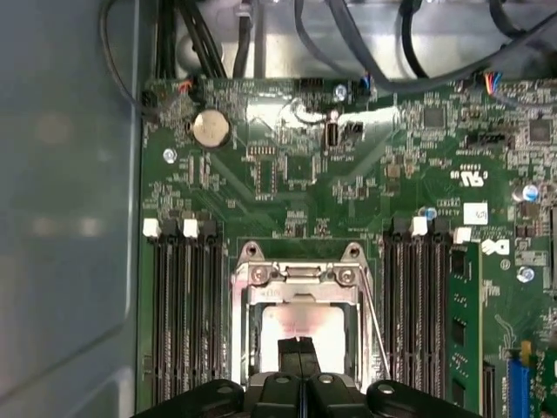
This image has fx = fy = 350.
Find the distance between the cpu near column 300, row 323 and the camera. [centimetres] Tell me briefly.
17.9 centimetres from the camera.
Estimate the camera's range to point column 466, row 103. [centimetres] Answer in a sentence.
I'd estimate 19.0 centimetres.
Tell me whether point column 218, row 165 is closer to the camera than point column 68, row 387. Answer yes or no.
no
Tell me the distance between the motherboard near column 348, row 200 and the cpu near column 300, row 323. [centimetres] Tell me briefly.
Approximately 7.0 centimetres.
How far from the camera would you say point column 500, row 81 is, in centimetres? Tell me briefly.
Maybe 19.0 centimetres.
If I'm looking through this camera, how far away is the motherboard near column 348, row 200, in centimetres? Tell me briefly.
Roughly 18.9 centimetres.
